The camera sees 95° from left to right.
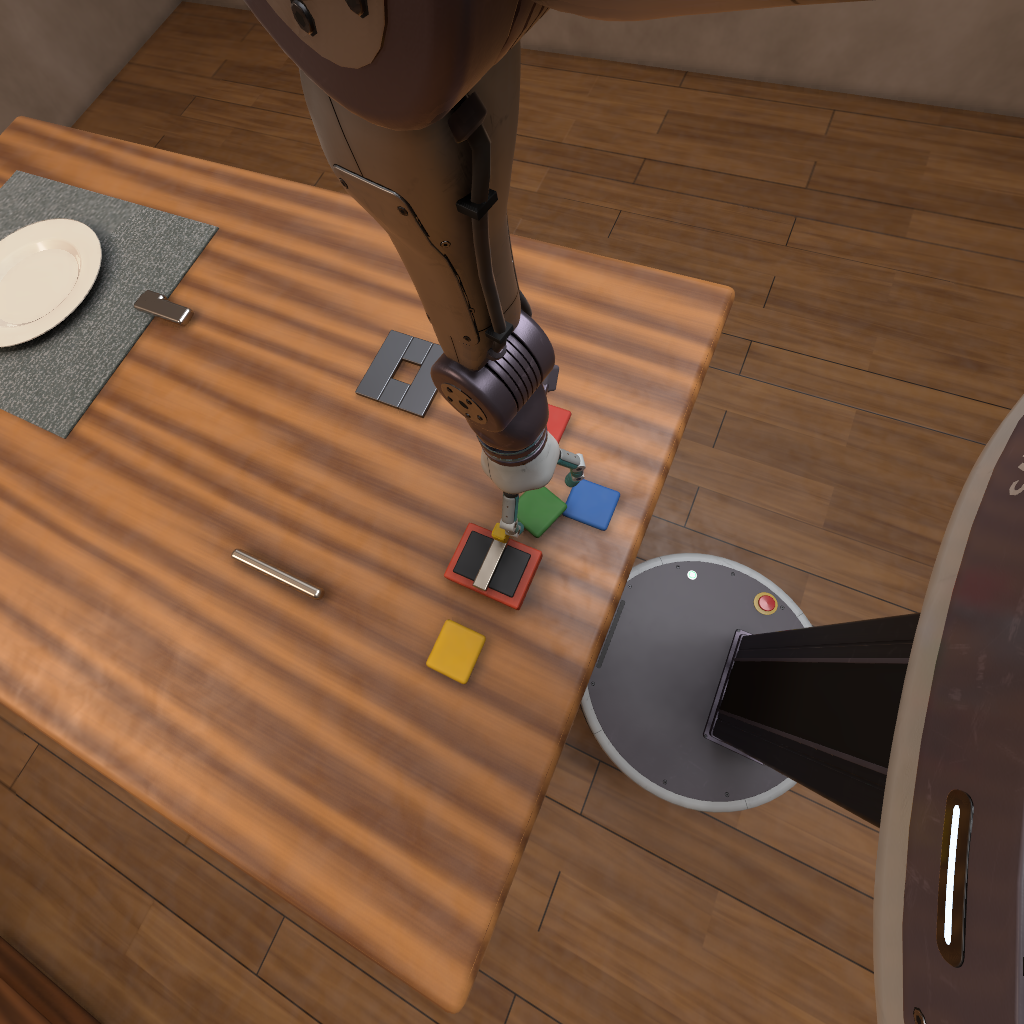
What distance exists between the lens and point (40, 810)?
1.295m

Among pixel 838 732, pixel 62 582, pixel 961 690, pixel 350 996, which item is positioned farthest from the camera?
pixel 350 996

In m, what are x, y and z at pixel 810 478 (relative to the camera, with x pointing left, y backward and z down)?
(-0.834, -1.302, -0.094)

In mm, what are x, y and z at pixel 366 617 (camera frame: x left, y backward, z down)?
(182, -584, 132)

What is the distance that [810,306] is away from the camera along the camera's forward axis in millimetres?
1462

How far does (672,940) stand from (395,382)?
4.287ft

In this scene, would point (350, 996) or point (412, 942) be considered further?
point (350, 996)

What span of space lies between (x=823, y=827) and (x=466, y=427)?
1214 millimetres

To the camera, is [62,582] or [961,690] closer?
[961,690]

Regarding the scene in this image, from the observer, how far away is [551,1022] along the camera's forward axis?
102.1 cm

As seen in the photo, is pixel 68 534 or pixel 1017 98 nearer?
pixel 68 534

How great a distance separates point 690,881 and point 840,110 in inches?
98.31

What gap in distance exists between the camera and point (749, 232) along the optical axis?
1.573m

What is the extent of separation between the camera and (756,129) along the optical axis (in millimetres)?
1704

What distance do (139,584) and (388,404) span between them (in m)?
0.419

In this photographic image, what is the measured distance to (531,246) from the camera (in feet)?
2.385

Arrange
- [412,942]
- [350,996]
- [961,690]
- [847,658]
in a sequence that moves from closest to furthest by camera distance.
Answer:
[961,690]
[412,942]
[847,658]
[350,996]

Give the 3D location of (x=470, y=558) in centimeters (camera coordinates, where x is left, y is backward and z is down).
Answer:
(5.0, -56.1, 5.6)

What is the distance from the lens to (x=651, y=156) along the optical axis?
172.8 centimetres

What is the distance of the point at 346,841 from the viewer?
0.512m

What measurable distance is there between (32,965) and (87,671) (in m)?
1.274

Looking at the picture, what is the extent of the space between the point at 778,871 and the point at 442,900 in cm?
96.8

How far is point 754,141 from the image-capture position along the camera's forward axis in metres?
1.688
